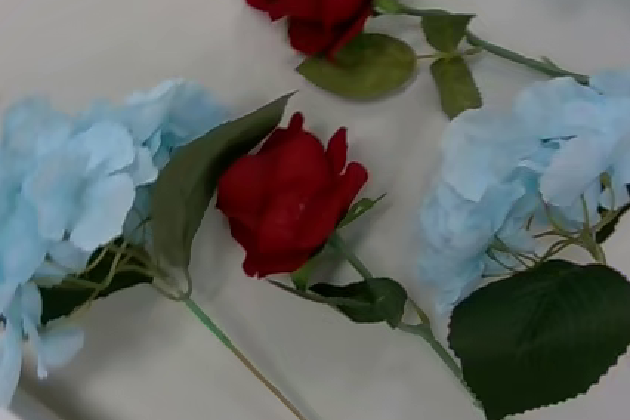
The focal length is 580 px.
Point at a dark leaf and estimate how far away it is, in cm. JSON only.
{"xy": [550, 332], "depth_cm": 28.5}
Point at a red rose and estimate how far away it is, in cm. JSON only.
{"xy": [283, 203], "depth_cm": 29.3}
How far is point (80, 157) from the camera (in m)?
0.247
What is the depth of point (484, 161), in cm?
31.2
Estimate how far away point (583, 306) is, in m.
0.283
